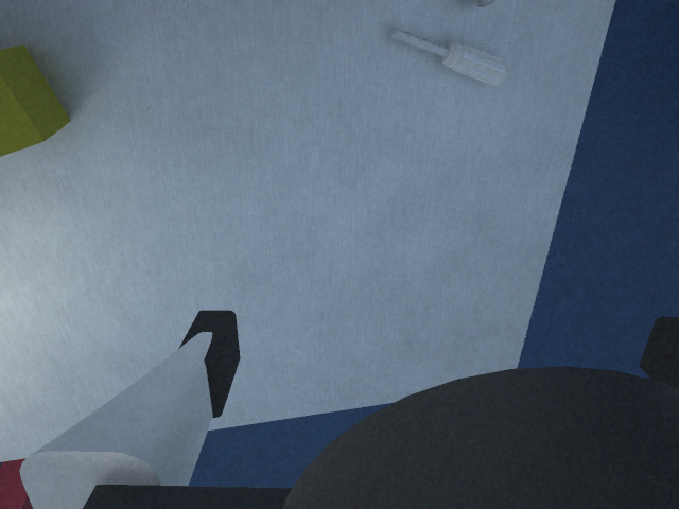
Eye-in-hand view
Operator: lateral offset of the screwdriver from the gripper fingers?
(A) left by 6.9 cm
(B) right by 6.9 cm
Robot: (B)
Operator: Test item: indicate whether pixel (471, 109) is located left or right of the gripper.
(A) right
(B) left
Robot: (A)
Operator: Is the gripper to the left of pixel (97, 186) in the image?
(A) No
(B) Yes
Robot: (A)
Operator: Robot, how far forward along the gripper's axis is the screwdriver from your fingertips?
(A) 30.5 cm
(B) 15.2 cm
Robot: (A)
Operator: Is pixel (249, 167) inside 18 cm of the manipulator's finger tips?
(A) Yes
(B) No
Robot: (B)
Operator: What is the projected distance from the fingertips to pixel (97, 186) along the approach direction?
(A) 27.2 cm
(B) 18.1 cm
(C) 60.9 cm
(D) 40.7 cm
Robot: (A)
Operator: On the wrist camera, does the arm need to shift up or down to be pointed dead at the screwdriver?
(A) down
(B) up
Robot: (B)
